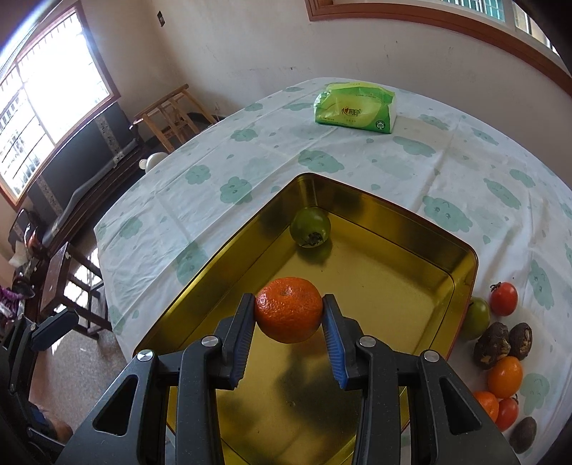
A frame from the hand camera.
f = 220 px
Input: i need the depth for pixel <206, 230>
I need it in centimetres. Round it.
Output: 25 cm.
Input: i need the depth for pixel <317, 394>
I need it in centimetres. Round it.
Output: 14 cm.
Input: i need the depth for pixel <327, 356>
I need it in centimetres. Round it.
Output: 15 cm.
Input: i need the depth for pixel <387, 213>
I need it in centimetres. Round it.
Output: 17 cm.
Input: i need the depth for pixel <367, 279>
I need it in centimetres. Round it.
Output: 18 cm.
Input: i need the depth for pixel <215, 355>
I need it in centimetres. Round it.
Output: 7 cm.
